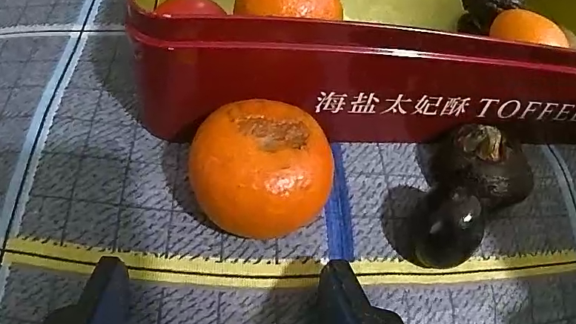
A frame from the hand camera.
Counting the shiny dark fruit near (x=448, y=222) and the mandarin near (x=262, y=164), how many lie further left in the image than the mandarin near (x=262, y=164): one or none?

none

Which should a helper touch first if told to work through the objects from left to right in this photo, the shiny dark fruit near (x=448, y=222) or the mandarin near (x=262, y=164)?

the mandarin

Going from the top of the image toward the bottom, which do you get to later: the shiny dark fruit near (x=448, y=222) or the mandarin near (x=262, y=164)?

the shiny dark fruit

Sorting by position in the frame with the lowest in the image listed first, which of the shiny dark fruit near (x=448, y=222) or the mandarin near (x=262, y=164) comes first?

the shiny dark fruit

